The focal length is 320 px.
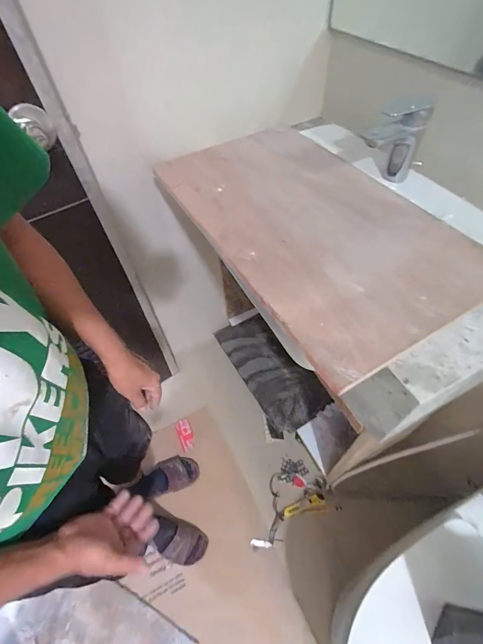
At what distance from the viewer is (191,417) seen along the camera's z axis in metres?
1.272

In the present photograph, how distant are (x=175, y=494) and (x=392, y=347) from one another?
100.5 centimetres

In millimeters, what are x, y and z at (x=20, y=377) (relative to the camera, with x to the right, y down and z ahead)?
(-192, 48, 276)

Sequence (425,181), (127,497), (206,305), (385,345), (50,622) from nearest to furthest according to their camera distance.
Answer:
(385,345) → (127,497) → (425,181) → (50,622) → (206,305)

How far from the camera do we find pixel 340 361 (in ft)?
1.300

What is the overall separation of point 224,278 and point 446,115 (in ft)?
2.768

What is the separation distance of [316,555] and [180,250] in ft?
3.405

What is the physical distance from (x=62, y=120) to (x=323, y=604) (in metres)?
1.317

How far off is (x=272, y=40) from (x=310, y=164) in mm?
477

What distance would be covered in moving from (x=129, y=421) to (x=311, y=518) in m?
0.692

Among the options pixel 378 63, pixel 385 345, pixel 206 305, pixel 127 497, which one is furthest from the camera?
pixel 206 305

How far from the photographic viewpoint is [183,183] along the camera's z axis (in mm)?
638

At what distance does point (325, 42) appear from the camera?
728mm

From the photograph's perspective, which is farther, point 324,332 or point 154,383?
point 154,383

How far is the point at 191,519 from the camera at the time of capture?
1072mm

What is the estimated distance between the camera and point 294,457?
1150 millimetres

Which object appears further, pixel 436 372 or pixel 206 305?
pixel 206 305

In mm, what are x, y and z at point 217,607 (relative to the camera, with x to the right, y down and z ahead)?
(-70, 830, 927)

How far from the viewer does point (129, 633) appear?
0.889 metres

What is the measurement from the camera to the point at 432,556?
66.3cm

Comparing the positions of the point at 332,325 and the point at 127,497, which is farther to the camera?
the point at 127,497

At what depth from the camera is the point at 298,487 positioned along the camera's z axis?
3.614 feet

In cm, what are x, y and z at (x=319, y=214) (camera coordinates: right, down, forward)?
(13.8, -19.1, 56.5)
